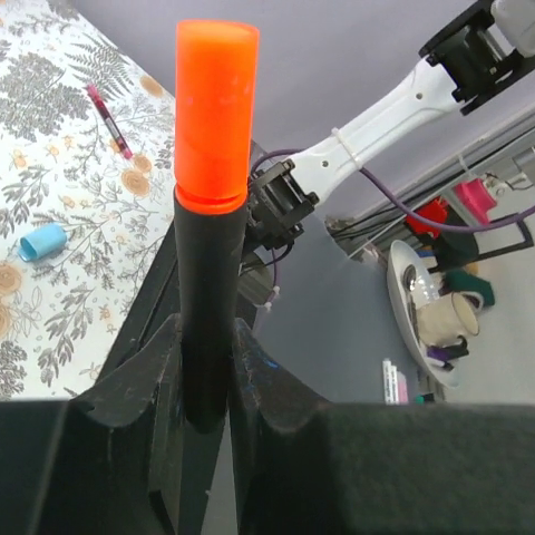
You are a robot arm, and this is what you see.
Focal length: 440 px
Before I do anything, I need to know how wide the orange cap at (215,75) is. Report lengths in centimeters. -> 1.4 centimeters
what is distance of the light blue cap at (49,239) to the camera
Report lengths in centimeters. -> 40.6 centimeters
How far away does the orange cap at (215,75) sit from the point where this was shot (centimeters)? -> 7.5 centimeters
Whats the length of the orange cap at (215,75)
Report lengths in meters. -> 0.034 meters
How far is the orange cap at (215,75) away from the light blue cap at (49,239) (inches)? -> 14.3 inches
